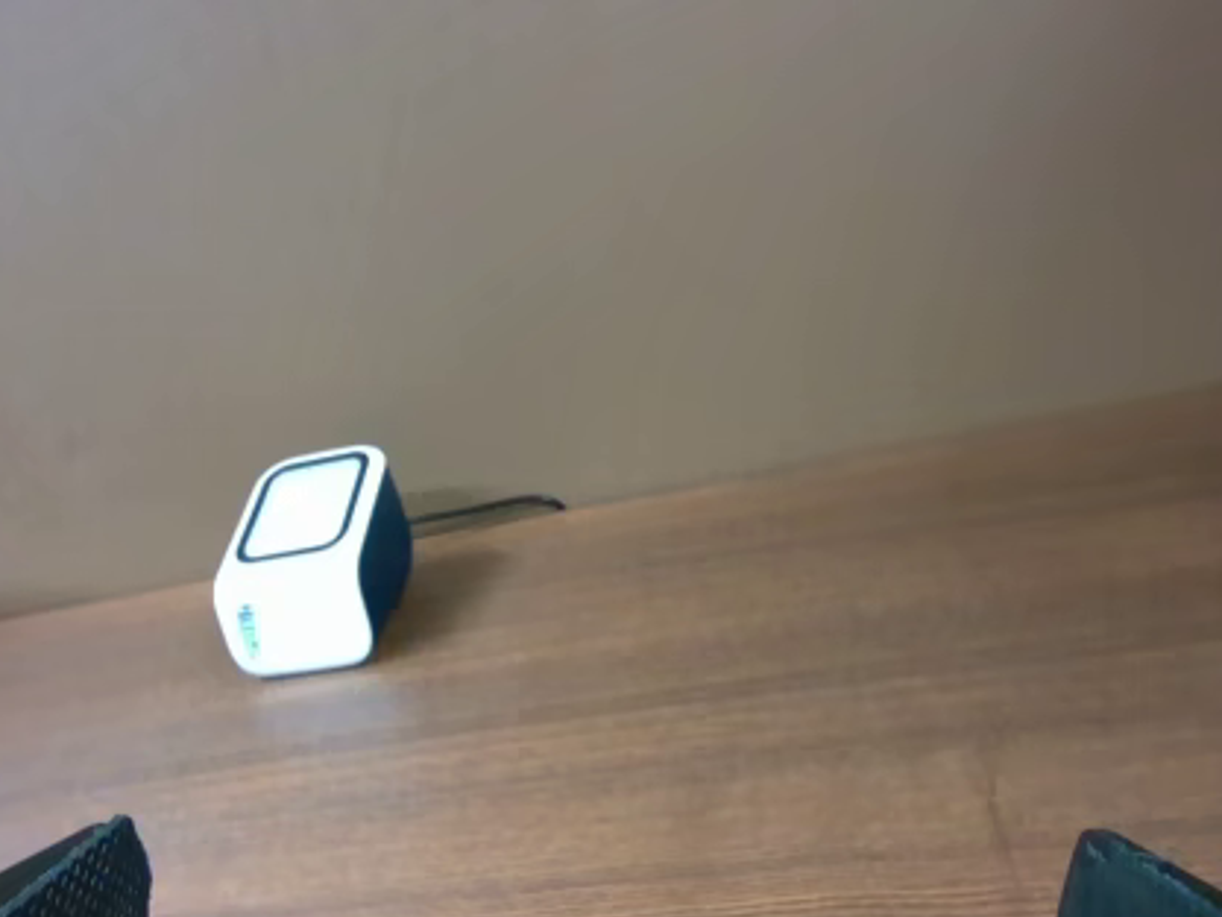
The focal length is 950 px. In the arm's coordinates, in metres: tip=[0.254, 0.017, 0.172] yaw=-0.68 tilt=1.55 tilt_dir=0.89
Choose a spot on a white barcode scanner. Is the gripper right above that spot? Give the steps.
White barcode scanner: pixel (315, 566)
Spot straight below the gripper: below the image
Offset right in the image ≈ -0.192 m
Offset up in the image ≈ 0.379 m
Image right, in the arm's axes = (cos(yaw), sin(yaw)) = (cos(-0.68), sin(-0.68)) = (0.778, -0.629)
Image up, in the arm's axes = (-sin(yaw), cos(yaw)) = (0.629, 0.778)
Move = offset right × image right + offset up × image up = -0.192 × (0.778, -0.629) + 0.379 × (0.629, 0.778) = (0.089, 0.416) m
New position = tip + move = (0.254, 0.017) + (0.089, 0.416) = (0.343, 0.433) m
Distance to move = √(0.089² + 0.416²) = 0.425 m
Lined up (within 0.02 m)? 0.425 ≥ 0.02, so no
